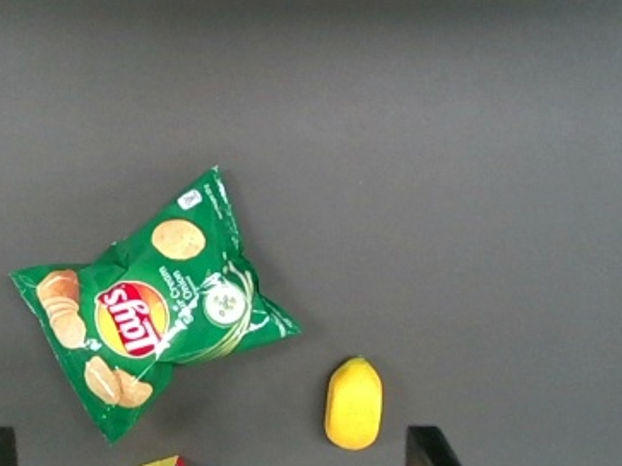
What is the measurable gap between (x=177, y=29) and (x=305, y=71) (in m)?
0.117

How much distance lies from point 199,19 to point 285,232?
199 mm

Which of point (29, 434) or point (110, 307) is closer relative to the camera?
point (110, 307)

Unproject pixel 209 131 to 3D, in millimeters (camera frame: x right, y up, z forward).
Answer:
(-88, 89, 586)

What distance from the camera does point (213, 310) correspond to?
554 millimetres

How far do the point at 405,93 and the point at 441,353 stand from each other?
23.4 cm

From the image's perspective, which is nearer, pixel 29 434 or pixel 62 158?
pixel 62 158

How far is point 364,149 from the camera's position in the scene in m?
0.598

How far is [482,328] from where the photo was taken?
62.7 centimetres

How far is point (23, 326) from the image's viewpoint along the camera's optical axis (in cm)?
59.8

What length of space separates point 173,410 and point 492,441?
0.290m

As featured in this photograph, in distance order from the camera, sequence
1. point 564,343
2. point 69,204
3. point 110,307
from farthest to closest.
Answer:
point 564,343
point 69,204
point 110,307

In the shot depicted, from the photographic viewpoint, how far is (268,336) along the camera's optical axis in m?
0.575

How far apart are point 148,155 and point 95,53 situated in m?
0.099

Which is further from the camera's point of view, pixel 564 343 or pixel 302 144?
pixel 564 343

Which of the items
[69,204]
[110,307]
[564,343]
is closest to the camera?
[110,307]

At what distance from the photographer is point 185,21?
572 millimetres

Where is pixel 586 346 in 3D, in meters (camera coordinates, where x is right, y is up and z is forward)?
(0.243, -0.101, 0.637)

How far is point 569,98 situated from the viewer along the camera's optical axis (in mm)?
608

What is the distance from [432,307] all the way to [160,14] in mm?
352

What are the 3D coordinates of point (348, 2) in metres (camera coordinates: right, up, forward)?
(0.032, 0.198, 0.581)

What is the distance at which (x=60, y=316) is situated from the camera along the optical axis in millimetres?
554

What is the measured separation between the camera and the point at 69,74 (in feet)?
1.869
